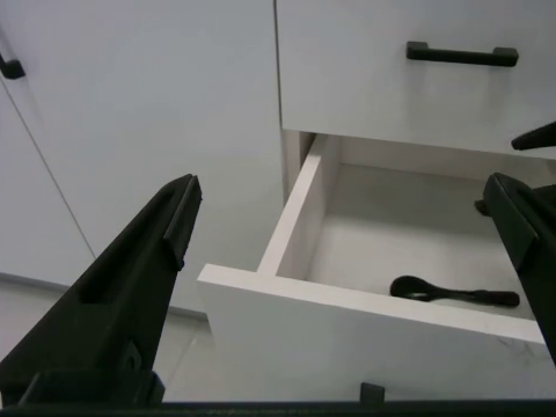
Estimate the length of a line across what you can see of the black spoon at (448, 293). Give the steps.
Actual size ≈ 16.1 cm
Opposite edges: (392, 284), (518, 304)
Size in the image = sqrt((518 - 392)^2 + (304 - 284)^2) = 128 px
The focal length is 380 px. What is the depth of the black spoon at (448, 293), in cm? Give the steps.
Distance = focal length * actual size / size in the image = 380 * 16.1 / 128 = 47.8 cm
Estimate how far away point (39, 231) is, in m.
0.68
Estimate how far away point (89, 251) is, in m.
0.69
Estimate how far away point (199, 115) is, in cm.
47.3
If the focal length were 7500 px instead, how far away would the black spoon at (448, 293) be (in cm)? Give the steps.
Distance = focal length * actual size / size in the image = 7500 * 16.1 / 128 = 943.4 cm
